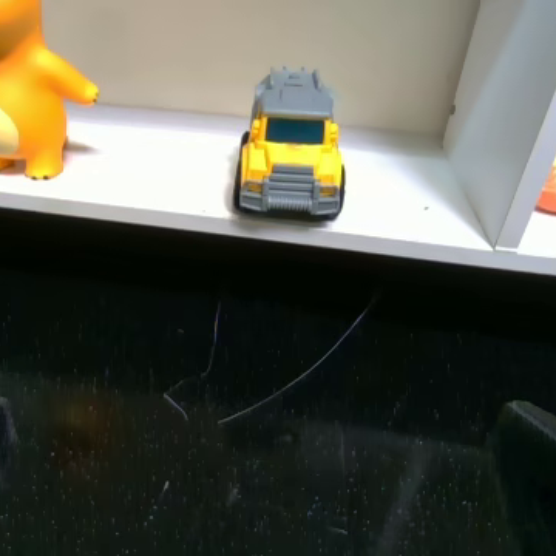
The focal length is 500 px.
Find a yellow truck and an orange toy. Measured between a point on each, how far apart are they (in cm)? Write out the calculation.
Yellow truck: at (289, 179), depth ~ 26.8 cm
Orange toy: at (19, 79), depth ~ 30.0 cm
Difference across the image ~ 17.2 cm
Depth difference = 30.0 - 26.8 = 3.2 cm
Total distance = sqrt(difference across the image**2 + depth difference**2) = sqrt(17.2**2 + 3.2**2) = 17.5 cm
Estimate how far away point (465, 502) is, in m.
0.255
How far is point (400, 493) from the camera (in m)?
0.258
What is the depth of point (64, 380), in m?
0.315
